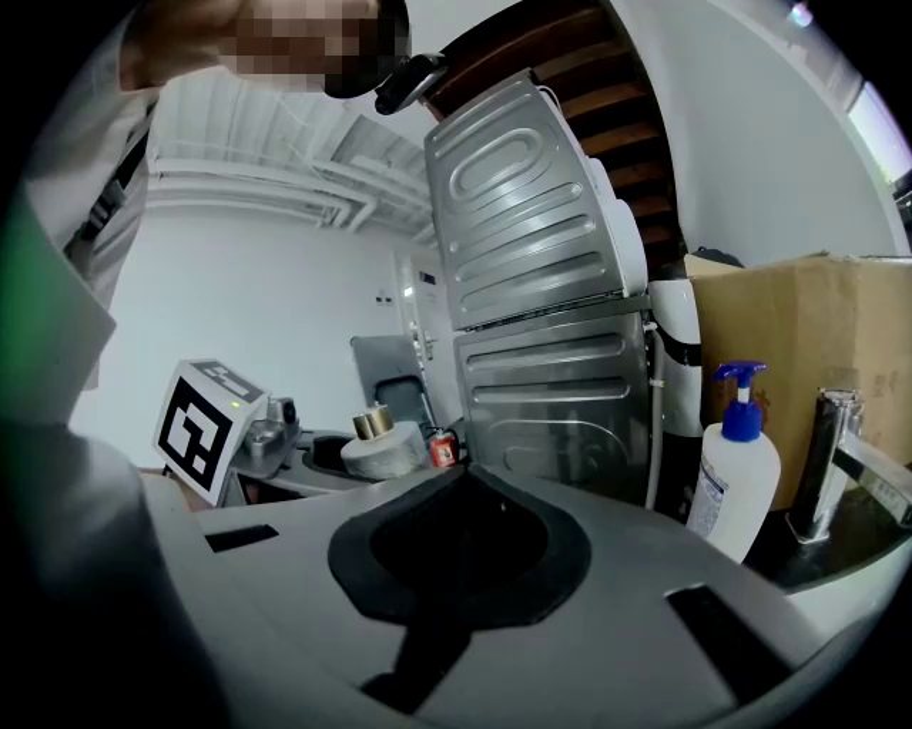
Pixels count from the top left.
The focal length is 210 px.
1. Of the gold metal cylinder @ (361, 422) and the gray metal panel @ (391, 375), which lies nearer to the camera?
gold metal cylinder
